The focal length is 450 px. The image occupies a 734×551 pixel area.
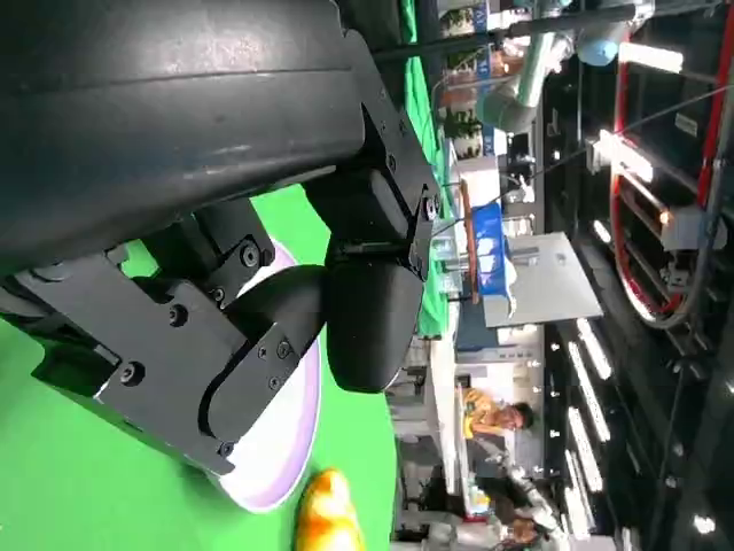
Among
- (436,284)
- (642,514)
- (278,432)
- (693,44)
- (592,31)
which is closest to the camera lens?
(278,432)

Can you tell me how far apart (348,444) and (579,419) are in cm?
571.1

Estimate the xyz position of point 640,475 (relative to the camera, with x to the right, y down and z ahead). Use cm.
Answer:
(309.1, 230.2, 516.3)

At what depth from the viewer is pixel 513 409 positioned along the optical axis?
271.9cm

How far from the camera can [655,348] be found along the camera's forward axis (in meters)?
4.851

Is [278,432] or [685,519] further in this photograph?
[685,519]

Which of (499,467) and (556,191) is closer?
(499,467)

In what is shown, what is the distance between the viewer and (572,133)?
5.920m

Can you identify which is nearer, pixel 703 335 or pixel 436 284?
pixel 436 284

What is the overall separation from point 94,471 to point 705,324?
4.716m

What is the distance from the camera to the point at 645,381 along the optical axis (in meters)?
4.808

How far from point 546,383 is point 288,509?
19.304 feet

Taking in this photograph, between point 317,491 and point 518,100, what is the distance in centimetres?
143.2

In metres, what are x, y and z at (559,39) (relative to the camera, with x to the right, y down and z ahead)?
(0.661, -0.848, 1.589)

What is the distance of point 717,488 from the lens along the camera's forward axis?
3.799 meters

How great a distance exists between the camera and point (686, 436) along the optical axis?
14.092ft

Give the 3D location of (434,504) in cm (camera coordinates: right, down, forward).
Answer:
(41.4, 154.6, 304.9)

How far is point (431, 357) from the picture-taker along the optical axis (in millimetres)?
1262

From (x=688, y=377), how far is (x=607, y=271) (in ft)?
6.846

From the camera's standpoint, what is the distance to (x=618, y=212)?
17.943 feet

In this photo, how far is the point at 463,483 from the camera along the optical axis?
2533 millimetres

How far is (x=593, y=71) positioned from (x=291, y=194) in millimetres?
6226

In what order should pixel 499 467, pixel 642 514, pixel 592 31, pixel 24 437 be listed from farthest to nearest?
pixel 642 514 > pixel 499 467 > pixel 592 31 > pixel 24 437
